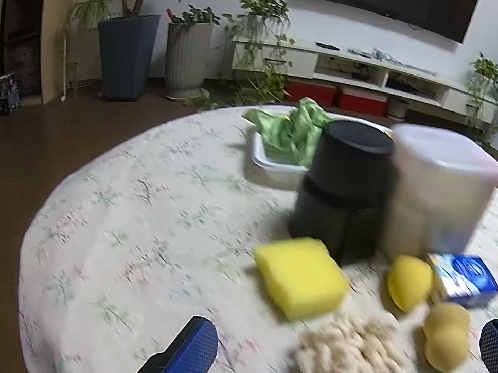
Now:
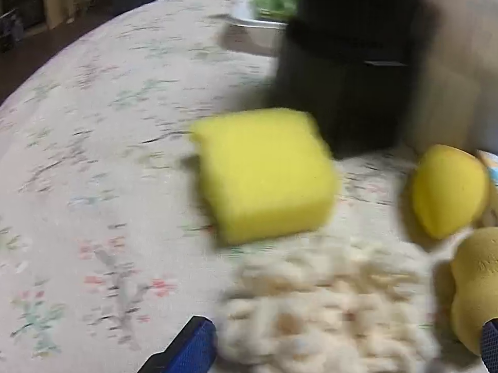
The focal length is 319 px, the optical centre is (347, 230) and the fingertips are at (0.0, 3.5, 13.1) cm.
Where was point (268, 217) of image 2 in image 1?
[311, 304]
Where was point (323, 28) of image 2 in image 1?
[330, 191]
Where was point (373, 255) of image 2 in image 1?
[371, 321]
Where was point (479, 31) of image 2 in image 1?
[423, 185]
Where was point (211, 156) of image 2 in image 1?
[271, 271]
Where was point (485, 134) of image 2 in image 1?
[431, 243]
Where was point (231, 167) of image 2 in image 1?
[286, 277]
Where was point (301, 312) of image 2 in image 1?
[344, 348]
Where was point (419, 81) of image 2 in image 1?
[388, 215]
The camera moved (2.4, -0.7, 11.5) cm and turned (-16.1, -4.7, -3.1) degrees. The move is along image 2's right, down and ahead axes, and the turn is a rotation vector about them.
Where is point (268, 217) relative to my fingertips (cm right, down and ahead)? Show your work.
Same point in image 1: (311, 304)
Lens distortion: small
Without the rotation = (311, 304) rotated by (16.1, 4.7, 3.1) degrees = (337, 212)
Parallax in x = 337 - 268 = 69 px
Pixels from centre = 337 - 347 = -10 px
Depth = (focal length * move right - pixels from centre * move ahead) / parallax = (319 * 2.4 - (-10) * 11.5) / 69 = (765.6 - (-115)) / 69 = 880.6 / 69 = 12.8 cm
Right of the camera = (x - centre x) * depth / focal length = (268 - 347) * 12.8 / 319 = -3.2 cm
Down from the camera = (y - centre y) * depth / focal length = (217 - 230) * 12.8 / 319 = -0.5 cm
Offset = (right, down, depth) - fingertips = (-3.2, -0.5, 12.8) - (0.0, 3.5, 13.1) = (-3.2, -4.0, -0.3) cm
Between the fingers? no
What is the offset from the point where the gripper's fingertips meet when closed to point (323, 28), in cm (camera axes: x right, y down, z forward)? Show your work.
Same point in image 1: (330, 191)
Lens distortion: too large to triangulate
Depth: about 13.3 cm
Right of the camera: about -1.2 cm
Down from the camera: about -9.9 cm
Offset = (right, down, depth) - fingertips = (-1.2, -9.9, 13.3) - (0.0, 3.5, 13.1) = (-1.2, -13.4, 0.2) cm
Between the fingers? no
